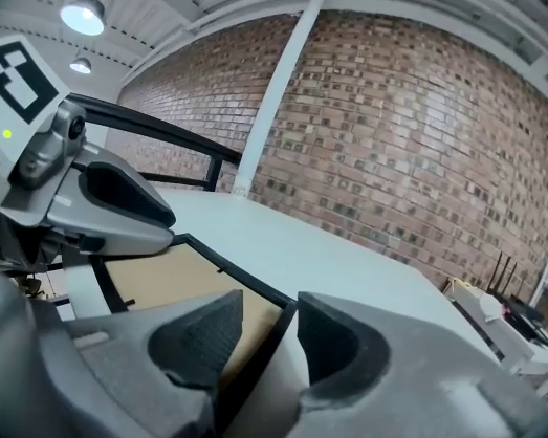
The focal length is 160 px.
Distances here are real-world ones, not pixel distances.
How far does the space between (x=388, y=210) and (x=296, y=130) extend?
0.646 m

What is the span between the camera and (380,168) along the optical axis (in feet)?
2.199

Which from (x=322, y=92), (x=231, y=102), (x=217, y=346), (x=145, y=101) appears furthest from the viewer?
(x=145, y=101)

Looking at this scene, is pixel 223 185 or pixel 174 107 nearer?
pixel 223 185

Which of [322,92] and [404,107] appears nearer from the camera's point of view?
[404,107]

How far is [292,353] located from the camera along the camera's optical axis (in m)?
0.097

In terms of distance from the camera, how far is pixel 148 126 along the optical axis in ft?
1.434

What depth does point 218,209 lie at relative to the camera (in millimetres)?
386

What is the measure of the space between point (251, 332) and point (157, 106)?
2252 millimetres

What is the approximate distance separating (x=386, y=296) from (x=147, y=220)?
0.348 metres

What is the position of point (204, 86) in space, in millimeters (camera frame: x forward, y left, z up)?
(1039, 588, 1125)

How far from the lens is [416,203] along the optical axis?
2.018ft

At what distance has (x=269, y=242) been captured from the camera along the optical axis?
0.969 feet

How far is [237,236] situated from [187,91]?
1671 mm

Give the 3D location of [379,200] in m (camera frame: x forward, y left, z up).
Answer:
(0.688, -0.516, 0.087)

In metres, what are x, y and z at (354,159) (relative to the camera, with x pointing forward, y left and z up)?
(0.717, -0.406, 0.295)

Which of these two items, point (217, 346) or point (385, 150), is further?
point (385, 150)

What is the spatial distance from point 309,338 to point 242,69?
4.799ft

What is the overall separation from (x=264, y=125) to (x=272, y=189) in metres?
0.353

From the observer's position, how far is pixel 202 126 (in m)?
1.067

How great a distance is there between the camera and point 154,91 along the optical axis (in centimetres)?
136.1

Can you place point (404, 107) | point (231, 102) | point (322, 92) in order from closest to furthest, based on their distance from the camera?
point (404, 107), point (322, 92), point (231, 102)

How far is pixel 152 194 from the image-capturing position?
13.3cm
